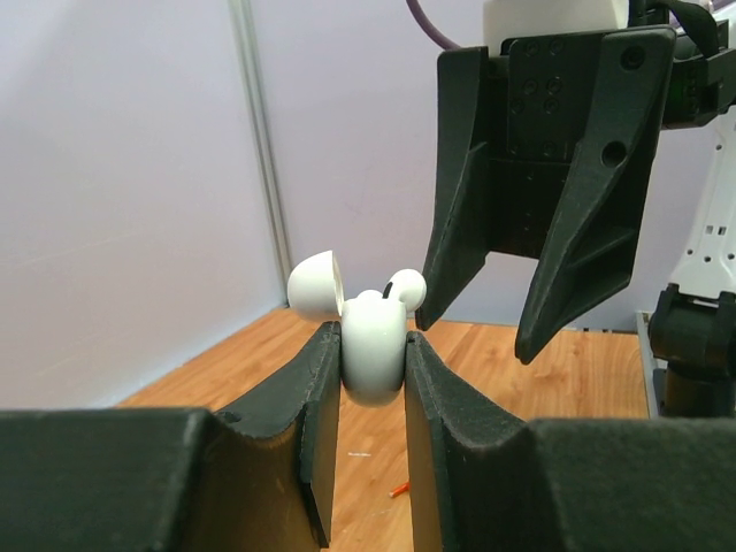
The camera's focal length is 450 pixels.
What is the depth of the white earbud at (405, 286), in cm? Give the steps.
Physical size ~ 1.4 cm
Edges: (391, 277), (423, 299)
Size in pixels = sqrt((423 - 391)**2 + (299 - 277)**2) = 39 px
Distance from the camera = focal length * physical size / size in pixels = 450 * 1.4 / 39 = 16.2 cm
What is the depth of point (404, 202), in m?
0.898
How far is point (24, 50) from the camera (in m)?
0.574
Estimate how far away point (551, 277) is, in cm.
15.8
